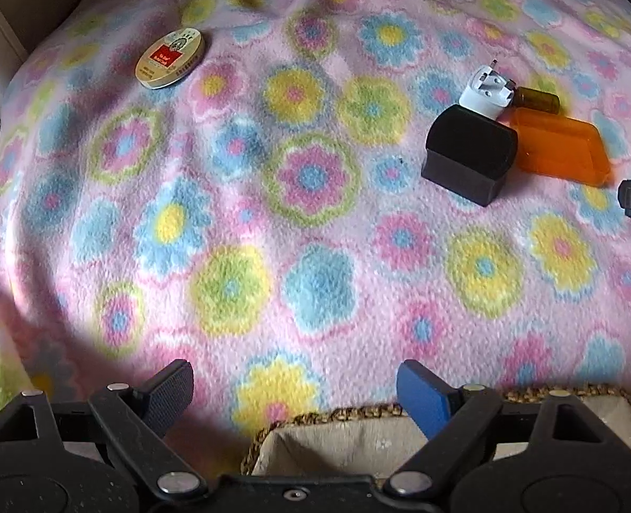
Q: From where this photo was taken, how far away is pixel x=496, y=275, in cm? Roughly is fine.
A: 22 centimetres
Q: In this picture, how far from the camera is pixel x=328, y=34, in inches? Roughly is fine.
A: 13 inches
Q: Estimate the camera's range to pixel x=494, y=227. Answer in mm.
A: 246 millimetres
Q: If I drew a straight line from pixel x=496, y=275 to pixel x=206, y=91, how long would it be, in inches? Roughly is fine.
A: 10 inches
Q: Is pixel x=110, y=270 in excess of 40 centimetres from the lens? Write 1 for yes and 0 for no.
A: 0
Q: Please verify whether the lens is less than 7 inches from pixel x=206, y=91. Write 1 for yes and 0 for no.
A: 0
